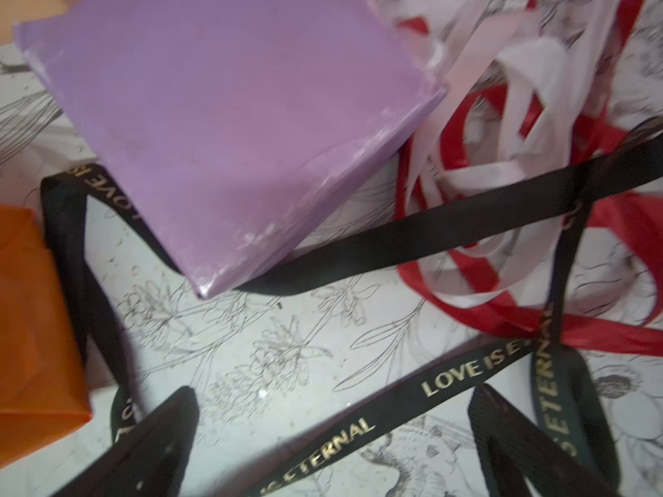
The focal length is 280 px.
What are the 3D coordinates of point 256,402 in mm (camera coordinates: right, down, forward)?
(-52, 99, 196)

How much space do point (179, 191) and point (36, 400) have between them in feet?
0.460

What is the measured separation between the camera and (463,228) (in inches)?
6.44

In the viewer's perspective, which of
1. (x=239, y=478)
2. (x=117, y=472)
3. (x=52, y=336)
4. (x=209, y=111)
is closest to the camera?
(x=117, y=472)

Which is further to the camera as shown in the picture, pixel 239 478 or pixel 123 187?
pixel 239 478

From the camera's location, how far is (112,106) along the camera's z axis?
0.386 ft

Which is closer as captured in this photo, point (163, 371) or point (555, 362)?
point (555, 362)

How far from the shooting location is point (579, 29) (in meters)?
0.183

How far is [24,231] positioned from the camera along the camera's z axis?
0.183 meters

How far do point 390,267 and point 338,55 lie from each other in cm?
12.2

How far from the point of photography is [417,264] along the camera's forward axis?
7.35 inches

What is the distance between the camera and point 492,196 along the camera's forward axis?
161 mm

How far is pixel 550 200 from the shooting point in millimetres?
161

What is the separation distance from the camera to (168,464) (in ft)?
0.273

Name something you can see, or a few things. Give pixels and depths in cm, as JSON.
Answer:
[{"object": "lilac box", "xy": [222, 128], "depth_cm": 11.4}]

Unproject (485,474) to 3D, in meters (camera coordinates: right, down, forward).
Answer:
(0.048, 0.066, 0.088)

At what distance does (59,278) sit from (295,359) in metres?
0.172

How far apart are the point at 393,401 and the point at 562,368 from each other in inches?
3.84
